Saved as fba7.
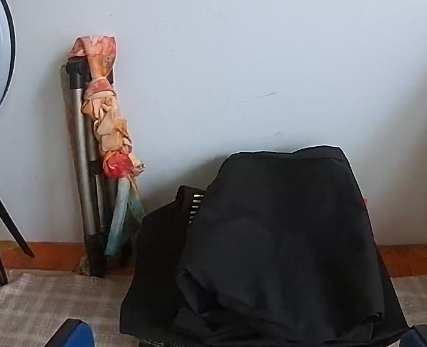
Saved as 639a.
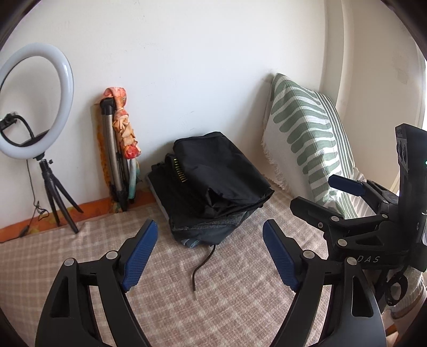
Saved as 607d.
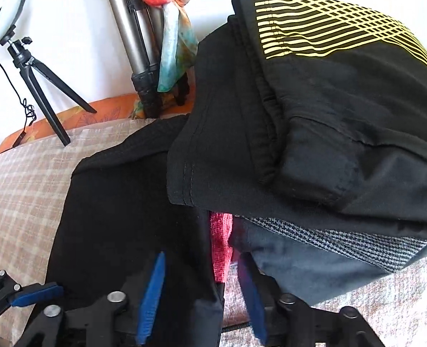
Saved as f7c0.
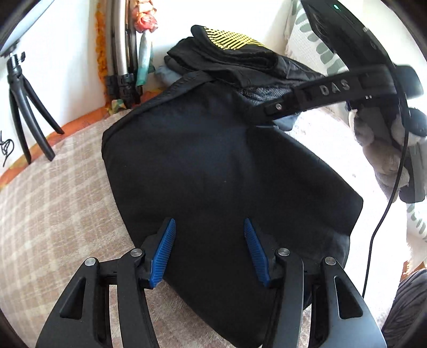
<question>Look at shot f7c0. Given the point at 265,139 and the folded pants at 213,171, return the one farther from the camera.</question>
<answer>point at 265,139</answer>
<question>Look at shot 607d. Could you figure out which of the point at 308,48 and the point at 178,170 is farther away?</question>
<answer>point at 308,48</answer>
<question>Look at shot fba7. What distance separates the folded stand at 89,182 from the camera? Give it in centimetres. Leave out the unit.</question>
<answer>45.6</answer>
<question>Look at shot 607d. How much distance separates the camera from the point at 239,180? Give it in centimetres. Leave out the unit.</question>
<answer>9.6</answer>
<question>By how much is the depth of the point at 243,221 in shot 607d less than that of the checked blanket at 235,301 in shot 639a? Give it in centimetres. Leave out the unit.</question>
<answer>10.5</answer>
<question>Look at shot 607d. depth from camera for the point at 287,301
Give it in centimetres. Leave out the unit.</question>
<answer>7.2</answer>
